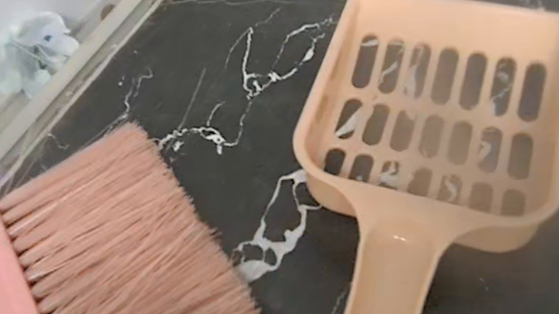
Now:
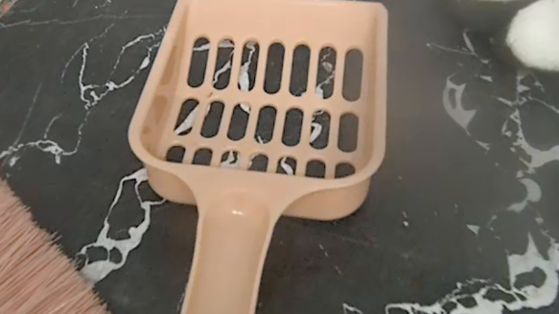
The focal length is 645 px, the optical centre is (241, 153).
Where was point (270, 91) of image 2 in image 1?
[439, 100]
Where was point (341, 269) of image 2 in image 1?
[502, 307]
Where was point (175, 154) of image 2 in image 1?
[335, 159]
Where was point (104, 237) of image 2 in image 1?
[260, 237]
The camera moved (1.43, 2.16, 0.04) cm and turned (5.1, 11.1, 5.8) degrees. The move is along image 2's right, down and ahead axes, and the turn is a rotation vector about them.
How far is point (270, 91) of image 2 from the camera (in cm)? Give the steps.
In image 1: (439, 100)
Lens distortion: small
Corrected for the turn = (439, 100) rotated by (-5.1, -11.1, -5.8) degrees = (305, 146)
Shift in y = 146 − 91 = 55 px
Pixels from centre = 146 − 153 = -7 px
Depth = (focal length × move down − pixels from centre × move ahead) ÷ shift = (645 × 2.16 − (-7) × 0.04) ÷ 55 = (1393.2 − (-0.28)) ÷ 55 = 1393.48 ÷ 55 = 25.3 cm
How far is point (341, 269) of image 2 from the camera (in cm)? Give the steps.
In image 1: (502, 307)
Lens distortion: small, but non-square pixels can throw off triangulation
Estimated depth ≈ 20.8 cm
